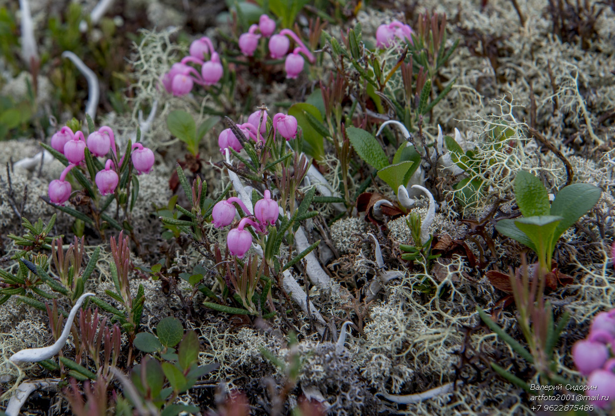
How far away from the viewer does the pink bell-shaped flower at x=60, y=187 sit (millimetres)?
About 158 mm from the camera.
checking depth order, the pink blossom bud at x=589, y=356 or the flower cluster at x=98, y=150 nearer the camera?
The pink blossom bud is nearer.
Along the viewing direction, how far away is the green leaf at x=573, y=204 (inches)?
It's 5.4 in away.
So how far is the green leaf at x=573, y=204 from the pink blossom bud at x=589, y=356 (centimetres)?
3.8 cm or so.
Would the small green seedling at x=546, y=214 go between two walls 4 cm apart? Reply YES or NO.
YES
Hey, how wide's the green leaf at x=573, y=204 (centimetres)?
Approximately 0.7 cm.
